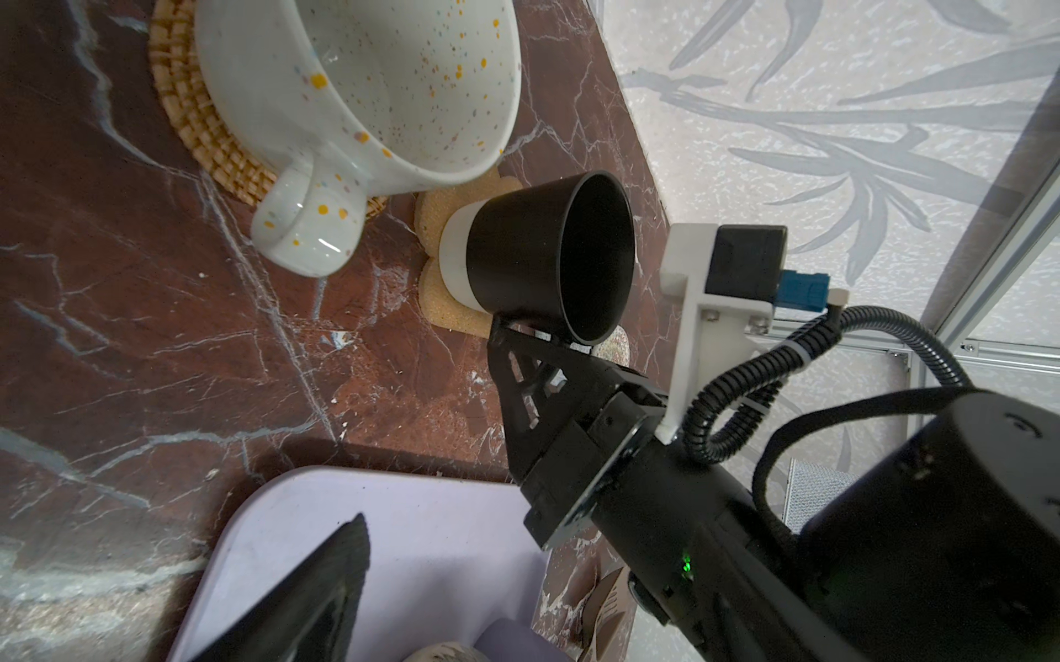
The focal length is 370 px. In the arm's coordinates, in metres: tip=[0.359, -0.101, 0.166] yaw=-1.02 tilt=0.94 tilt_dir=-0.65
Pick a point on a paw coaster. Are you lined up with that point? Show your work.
Paw coaster: pixel (442, 312)
Where the gripper would land if lowered straight down: (278, 404)
Error right in the image ≈ 0.098 m
Error up in the image ≈ 0.034 m
Image right, in the arm's axes = (cos(yaw), sin(yaw)) = (cos(-1.02), sin(-1.02)) = (0.523, -0.852)
Image up, in the arm's axes = (-sin(yaw), cos(yaw)) = (0.852, 0.523)
Move = error right × image right + error up × image up = 0.098 × (0.523, -0.852) + 0.034 × (0.852, 0.523) = (0.080, -0.066) m
Goal = tip + move = (0.359, -0.101) + (0.080, -0.066) = (0.439, -0.167) m
Distance to move = √(0.080² + (-0.066)²) = 0.104 m
Lined up (within 0.02 m)? 0.104 ≥ 0.02, so no
